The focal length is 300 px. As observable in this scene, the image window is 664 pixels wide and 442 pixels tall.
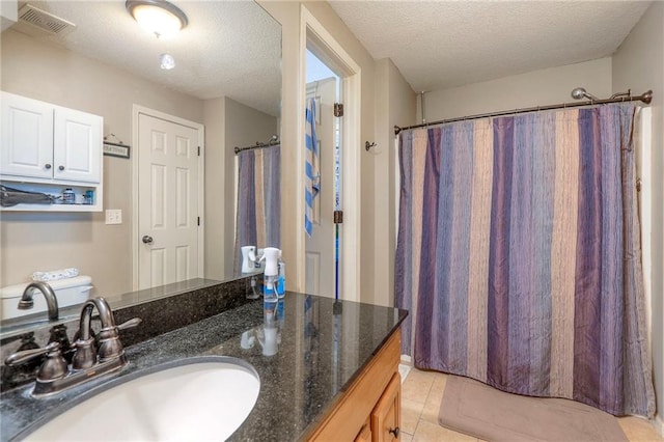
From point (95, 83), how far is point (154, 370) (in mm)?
684

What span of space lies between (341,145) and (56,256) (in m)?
1.61

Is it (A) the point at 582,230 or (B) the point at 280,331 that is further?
(A) the point at 582,230

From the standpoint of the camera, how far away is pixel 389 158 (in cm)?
226

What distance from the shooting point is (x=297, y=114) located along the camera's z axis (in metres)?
1.38

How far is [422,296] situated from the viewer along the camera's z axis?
2184mm

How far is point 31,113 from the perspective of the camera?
62cm

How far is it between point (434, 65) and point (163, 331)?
2465 millimetres

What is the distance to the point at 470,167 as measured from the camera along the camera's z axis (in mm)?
2039

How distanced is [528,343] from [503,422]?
502mm

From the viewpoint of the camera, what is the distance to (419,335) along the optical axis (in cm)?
220

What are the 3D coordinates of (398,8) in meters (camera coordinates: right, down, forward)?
(0.37, -1.18, 1.69)

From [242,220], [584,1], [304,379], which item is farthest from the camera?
[584,1]

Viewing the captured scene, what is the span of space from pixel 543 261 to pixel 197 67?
6.84 ft

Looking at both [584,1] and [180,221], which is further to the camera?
[584,1]

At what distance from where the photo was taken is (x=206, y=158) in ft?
3.41

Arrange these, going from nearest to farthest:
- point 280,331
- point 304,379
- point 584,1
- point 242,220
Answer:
1. point 304,379
2. point 280,331
3. point 242,220
4. point 584,1

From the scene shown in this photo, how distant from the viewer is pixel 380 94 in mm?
2234

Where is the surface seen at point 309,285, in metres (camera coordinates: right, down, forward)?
(-0.15, 0.45, 2.09)

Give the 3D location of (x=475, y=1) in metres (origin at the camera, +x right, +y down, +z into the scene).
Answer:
(0.77, -1.18, 1.63)

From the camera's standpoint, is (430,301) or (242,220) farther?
(430,301)

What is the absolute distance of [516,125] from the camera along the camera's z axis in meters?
1.91

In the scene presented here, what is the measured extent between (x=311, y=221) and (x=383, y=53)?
52.8 inches
